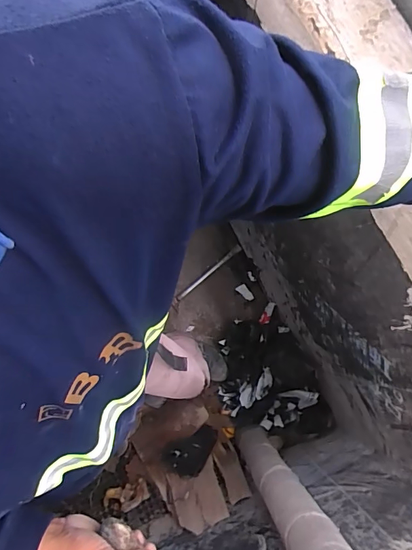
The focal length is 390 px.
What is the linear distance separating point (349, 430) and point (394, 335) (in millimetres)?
673

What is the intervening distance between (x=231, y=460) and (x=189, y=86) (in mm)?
1478

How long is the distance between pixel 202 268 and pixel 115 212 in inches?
53.46

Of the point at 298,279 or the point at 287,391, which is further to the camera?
the point at 287,391

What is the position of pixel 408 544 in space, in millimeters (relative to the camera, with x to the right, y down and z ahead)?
(376, 501, 722)

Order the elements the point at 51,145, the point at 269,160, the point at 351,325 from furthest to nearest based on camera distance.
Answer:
the point at 351,325
the point at 269,160
the point at 51,145

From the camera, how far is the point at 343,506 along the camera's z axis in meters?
0.941

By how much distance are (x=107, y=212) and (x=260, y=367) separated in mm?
1272

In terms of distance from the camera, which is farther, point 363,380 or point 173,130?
point 363,380

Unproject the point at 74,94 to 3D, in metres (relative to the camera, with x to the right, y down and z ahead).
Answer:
(-0.051, -0.070, 0.150)

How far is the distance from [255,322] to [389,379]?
67.6cm

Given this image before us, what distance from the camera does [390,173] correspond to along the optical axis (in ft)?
0.767

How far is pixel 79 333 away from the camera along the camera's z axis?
23.7cm

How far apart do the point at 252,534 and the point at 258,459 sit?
0.180 meters

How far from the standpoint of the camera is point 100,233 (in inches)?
7.29

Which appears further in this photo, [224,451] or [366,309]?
[224,451]

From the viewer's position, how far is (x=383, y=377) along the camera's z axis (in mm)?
853

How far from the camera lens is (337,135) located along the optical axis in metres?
0.213

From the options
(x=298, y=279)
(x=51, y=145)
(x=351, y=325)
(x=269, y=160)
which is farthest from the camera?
(x=298, y=279)

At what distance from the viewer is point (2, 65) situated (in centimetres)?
14.1

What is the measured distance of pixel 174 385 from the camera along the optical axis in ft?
2.839

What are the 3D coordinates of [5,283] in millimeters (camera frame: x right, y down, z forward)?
(-96, 4, 186)

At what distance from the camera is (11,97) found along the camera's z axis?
144mm
